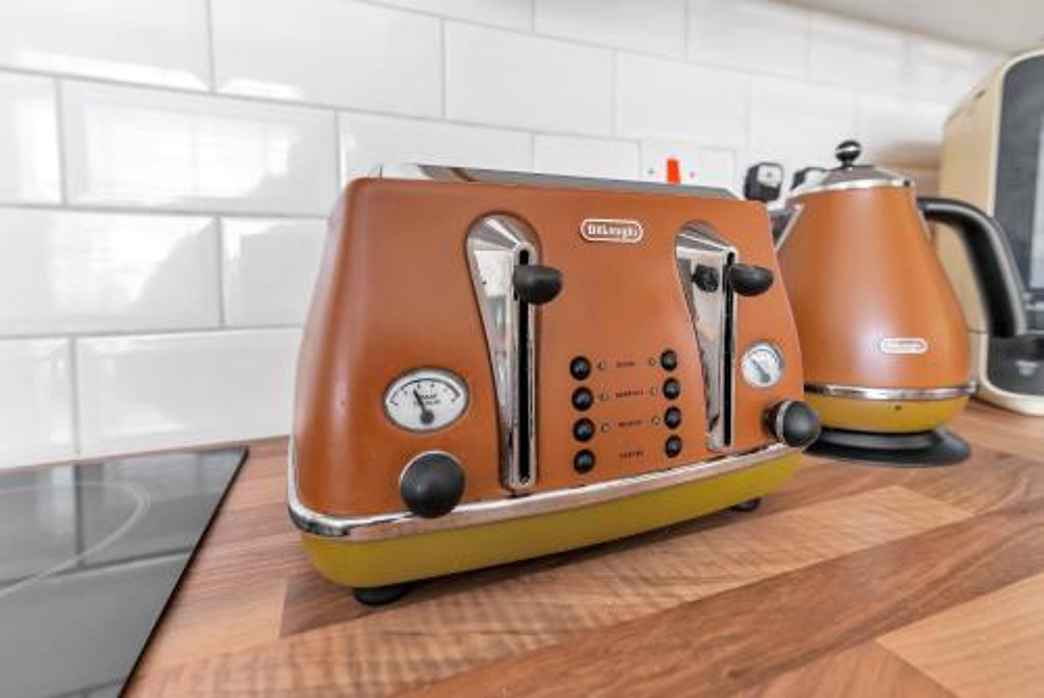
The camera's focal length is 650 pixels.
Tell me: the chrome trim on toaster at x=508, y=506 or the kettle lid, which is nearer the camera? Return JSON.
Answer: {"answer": "chrome trim on toaster"}
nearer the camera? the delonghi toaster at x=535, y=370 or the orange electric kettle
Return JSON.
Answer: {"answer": "delonghi toaster"}
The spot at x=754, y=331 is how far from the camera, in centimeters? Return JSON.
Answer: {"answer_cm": 43.7}
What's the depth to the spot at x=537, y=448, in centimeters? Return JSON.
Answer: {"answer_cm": 36.5}
